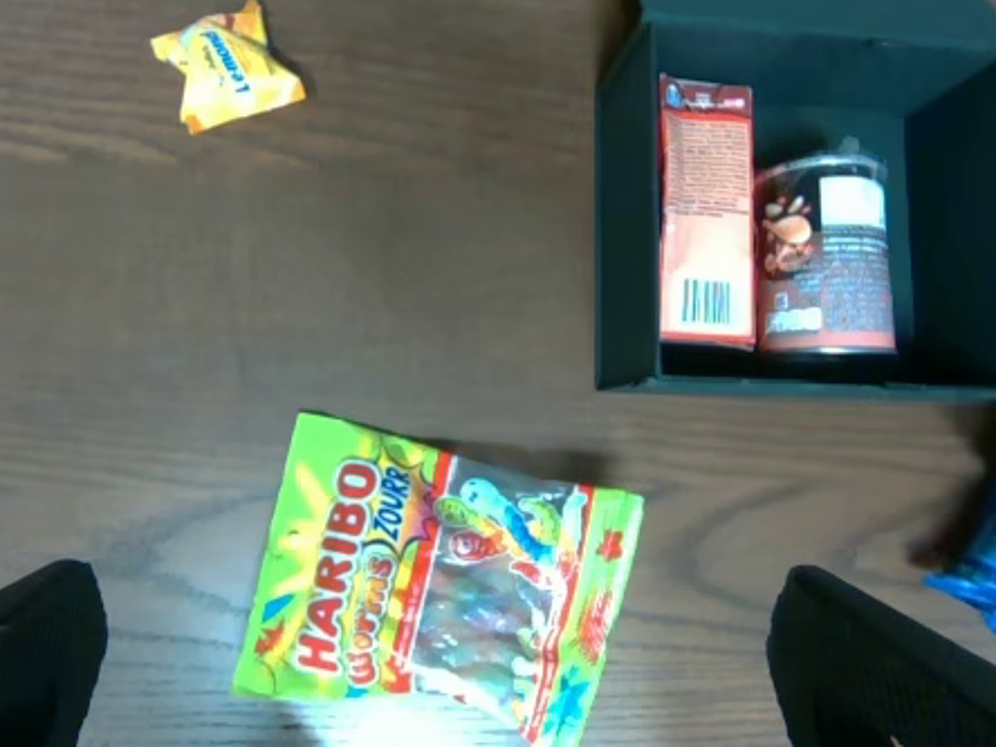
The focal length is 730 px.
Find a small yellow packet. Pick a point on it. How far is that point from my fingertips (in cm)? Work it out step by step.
Where the fingertips would meet: at (425, 602), depth ≈ 9.5 cm
Small yellow packet: at (238, 86), depth ≈ 38.0 cm
Ahead = object depth - fingertip depth = 38.0 - 9.5 = 28.5 cm
Right of the fingertips ≈ -10.1 cm
Down from the fingertips ≈ -16.9 cm
Straight-line distance = sqrt(ahead^2 + right^2 + down^2) = sqrt(28.5^2 + (-10.1)^2 + (-16.9)^2) = 34.6 cm
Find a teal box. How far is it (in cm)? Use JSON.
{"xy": [853, 25], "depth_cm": 37.1}
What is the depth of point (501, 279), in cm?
41.8
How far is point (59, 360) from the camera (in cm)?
39.1
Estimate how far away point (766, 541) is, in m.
0.412
